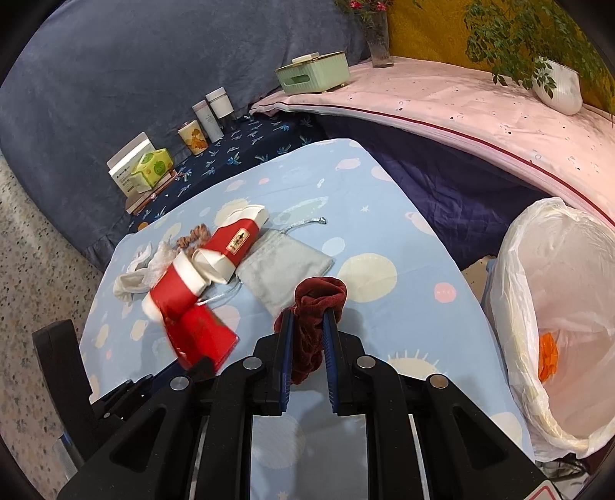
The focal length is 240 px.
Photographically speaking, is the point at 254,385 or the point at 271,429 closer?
the point at 254,385

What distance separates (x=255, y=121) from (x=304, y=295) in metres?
0.954

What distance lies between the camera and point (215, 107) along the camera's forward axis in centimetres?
76.0

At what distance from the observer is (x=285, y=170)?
0.382 metres

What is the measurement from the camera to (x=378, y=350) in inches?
6.37

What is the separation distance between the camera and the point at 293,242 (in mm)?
254

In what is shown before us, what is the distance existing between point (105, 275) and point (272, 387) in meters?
0.627

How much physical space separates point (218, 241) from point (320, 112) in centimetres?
45.5

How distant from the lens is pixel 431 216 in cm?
64.0

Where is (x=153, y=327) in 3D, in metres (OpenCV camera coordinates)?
(-0.203, 0.090, 0.253)

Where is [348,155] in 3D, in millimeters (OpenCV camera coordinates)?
(63, -166, 355)

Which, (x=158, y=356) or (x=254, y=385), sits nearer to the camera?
(x=254, y=385)

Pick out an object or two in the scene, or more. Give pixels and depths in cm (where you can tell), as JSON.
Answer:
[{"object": "scrunchie", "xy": [318, 295], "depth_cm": 13.0}, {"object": "bin bag", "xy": [539, 288]}]

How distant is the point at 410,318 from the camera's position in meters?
0.168

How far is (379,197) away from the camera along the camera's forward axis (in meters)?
0.265

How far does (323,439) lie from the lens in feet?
0.433

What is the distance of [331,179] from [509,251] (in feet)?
0.803
